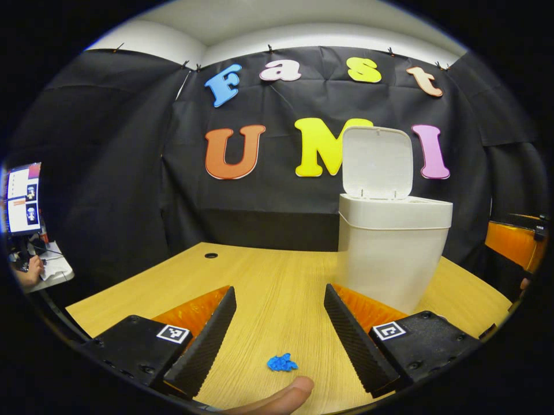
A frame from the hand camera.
Input: dist pixel column 250, row 274 to pixel column 348, row 315?
A. 82.9 cm
B. 46.5 cm
C. 26.1 cm
D. 147.8 cm
Output: B
Input: how far away is the wooden desktop near column 272, row 277 from the camera in this shot
A. 94.1 cm
B. 178.5 cm
C. 26.1 cm
D. 49.6 cm
Output: D
Input: How far away from the viewer does pixel column 250, row 274 sit?
A. 31.9 cm
B. 82.5 cm
C. 51.3 cm
D. 19.8 cm
Output: C
Input: What depth does the camera see pixel column 178, row 91 at?
A. 128.3 cm
B. 54.6 cm
C. 196.7 cm
D. 83.7 cm
Output: D
Input: For this image, determine the depth of pixel column 294, row 285.
A. 44.7 cm
B. 21.0 cm
C. 95.1 cm
Output: A
